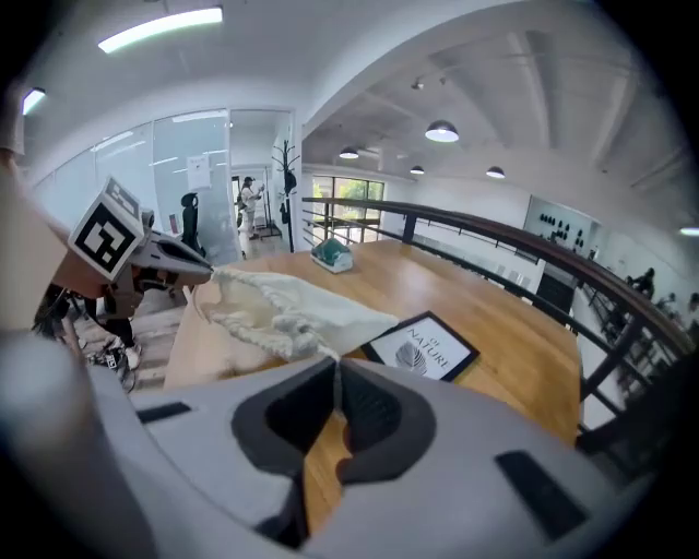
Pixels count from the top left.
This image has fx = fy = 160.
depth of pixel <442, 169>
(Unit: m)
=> About 4.874 metres
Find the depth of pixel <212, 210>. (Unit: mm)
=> About 1820 millimetres
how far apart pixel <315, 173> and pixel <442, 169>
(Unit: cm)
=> About 461.3 centimetres
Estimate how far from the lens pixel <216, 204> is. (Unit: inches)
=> About 71.8 inches
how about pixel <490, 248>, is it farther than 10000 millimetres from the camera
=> No
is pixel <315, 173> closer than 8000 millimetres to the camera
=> Yes
